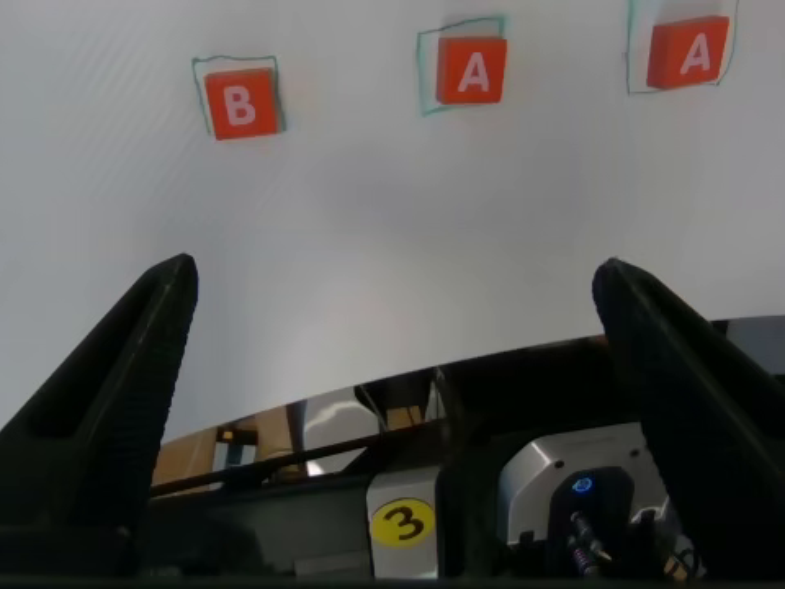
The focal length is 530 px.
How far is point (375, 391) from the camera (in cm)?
41.1
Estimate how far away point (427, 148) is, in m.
0.28
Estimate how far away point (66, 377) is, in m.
0.09
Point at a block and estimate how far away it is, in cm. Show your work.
Pixel: (689, 41)
Endpoints: (651, 53), (723, 53)
Span in the image = 723 - 651 = 72 px
True span: about 3.4 cm
Distance from the camera = focal length * true span / span in the image = 530 * 3.4 / 72 = 25.0 cm
